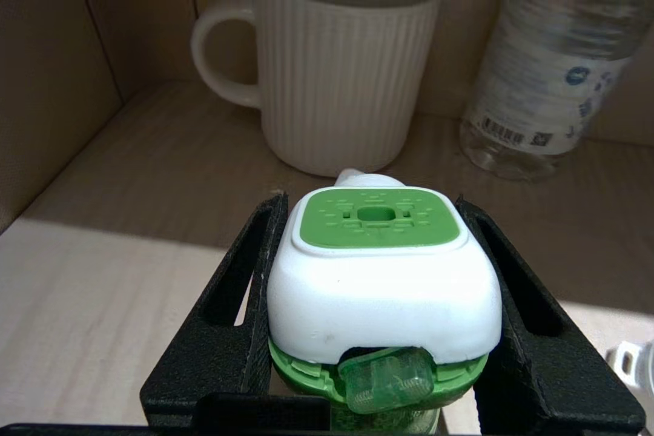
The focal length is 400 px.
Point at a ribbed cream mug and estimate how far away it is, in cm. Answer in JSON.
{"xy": [341, 47], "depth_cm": 17.9}
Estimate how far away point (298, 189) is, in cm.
22.1
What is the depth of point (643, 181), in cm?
25.4
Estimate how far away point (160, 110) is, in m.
0.255
